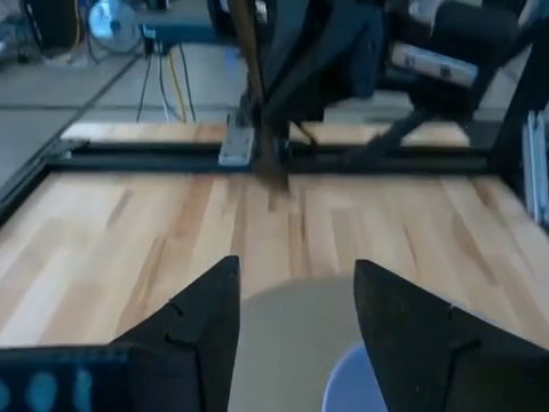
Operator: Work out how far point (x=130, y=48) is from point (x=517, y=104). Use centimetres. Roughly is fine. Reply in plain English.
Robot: The estimated distance from point (x=517, y=104) to point (x=130, y=48) is 386 cm.
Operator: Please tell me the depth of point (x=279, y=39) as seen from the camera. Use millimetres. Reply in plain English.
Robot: The camera is separated from point (x=279, y=39) by 204 mm.
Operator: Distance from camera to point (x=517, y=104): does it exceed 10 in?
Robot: Yes.
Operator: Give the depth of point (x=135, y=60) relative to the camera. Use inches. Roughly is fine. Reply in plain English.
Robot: Looking through the camera, point (x=135, y=60) is about 144 in away.
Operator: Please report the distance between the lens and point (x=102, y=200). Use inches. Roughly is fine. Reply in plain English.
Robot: The estimated depth of point (x=102, y=200) from the camera is 21 in.
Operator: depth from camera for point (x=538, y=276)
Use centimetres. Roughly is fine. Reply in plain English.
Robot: Seen from the camera, point (x=538, y=276) lies at a depth of 43 cm.
